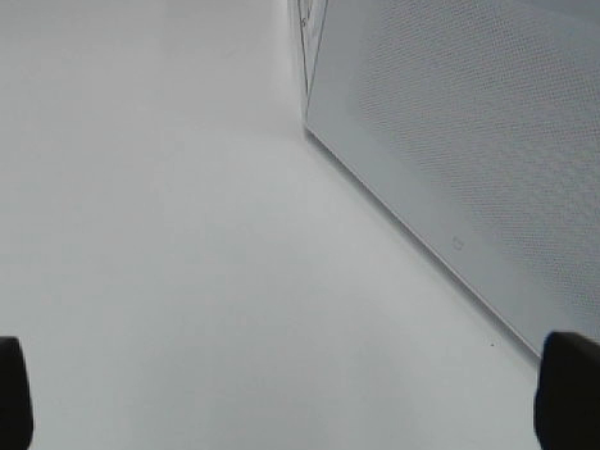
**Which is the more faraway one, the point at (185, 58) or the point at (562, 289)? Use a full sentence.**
Of the point at (185, 58) and the point at (562, 289), the camera is farther from the point at (185, 58).

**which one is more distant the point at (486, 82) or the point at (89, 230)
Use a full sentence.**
Of the pair the point at (486, 82) and the point at (89, 230), the one farther out is the point at (89, 230).

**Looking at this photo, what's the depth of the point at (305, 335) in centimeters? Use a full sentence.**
The range from the camera to the point at (305, 335) is 38.7 cm.

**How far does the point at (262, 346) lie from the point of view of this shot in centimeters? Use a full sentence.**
Seen from the camera, the point at (262, 346) lies at a depth of 37.7 cm.

